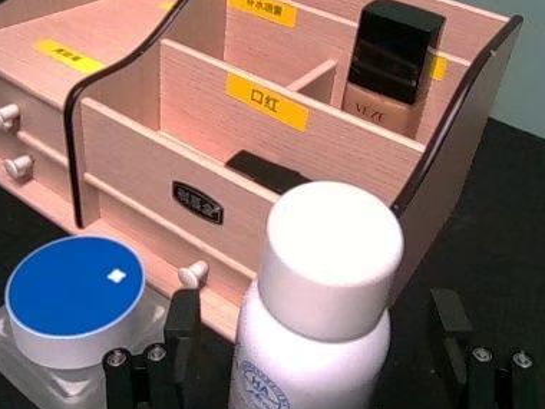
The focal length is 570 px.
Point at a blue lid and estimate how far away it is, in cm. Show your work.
Location: (78, 284)
Opposite edges: (6, 287), (142, 287)
Apparent size = 142 - 6 = 136 px
True size ~ 5.3 cm
Depth = focal length * true size / apparent size = 570 * 5.3 / 136 = 22.2 cm
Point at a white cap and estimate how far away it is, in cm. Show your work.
Location: (336, 240)
Opposite edges: (318, 337), (343, 184)
Apparent size = sqrt((343 - 318)**2 + (337 - 184)**2) = 155 px
True size ~ 3.9 cm
Depth = focal length * true size / apparent size = 570 * 3.9 / 155 = 14.3 cm
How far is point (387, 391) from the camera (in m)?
0.264
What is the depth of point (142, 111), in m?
0.321
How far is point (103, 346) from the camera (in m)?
0.214
